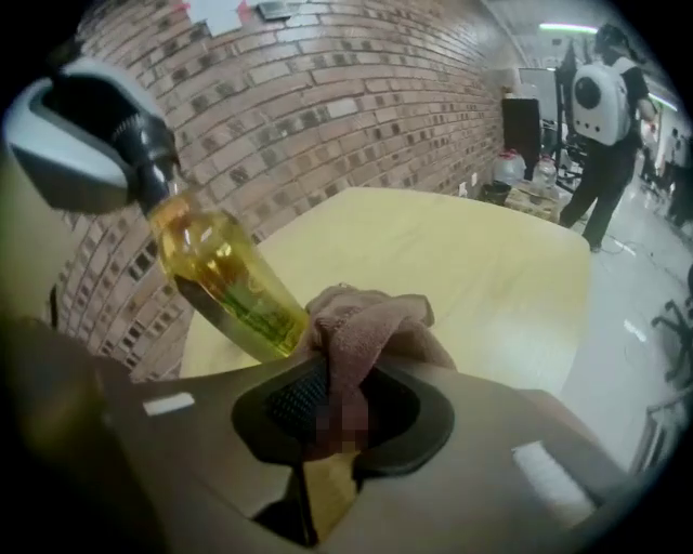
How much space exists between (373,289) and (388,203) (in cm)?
22.3

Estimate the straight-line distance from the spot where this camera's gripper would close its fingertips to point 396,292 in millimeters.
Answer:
89

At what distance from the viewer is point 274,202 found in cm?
45.2

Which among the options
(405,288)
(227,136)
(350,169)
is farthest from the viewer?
(350,169)

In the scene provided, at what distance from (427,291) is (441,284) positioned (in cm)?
1.7

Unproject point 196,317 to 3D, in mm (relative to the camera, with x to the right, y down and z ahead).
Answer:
(-375, 117, 317)

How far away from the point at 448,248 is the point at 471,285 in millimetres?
59

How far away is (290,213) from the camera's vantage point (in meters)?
0.493

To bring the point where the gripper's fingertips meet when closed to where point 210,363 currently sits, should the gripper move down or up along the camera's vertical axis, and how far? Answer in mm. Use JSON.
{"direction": "down", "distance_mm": 90}

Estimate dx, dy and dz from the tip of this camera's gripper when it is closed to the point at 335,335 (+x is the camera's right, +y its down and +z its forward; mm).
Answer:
(1, -17, -19)

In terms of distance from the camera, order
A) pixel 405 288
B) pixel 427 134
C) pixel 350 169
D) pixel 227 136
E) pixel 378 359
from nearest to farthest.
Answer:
pixel 378 359, pixel 405 288, pixel 227 136, pixel 350 169, pixel 427 134

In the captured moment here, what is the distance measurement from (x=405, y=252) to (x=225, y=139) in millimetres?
521

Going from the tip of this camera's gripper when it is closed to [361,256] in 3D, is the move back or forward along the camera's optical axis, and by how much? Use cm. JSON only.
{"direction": "forward", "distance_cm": 12.4}

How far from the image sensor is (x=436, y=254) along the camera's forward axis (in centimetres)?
17.8

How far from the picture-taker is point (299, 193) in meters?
0.477

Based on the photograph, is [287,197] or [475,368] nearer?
[475,368]

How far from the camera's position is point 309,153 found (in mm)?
432

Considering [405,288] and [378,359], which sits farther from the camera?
[405,288]

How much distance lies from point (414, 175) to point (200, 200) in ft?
2.740

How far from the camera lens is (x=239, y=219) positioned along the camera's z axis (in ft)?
1.373

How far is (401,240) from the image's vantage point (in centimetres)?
22.2

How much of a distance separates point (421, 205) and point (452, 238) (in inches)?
4.56

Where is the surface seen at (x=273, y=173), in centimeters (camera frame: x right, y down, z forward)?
(-21.2, -28.4, 41.2)

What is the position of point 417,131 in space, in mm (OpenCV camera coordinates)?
(322, -633, 572)

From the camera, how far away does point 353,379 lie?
0.254 feet

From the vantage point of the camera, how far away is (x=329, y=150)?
45.8 centimetres

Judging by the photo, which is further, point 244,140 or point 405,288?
point 244,140
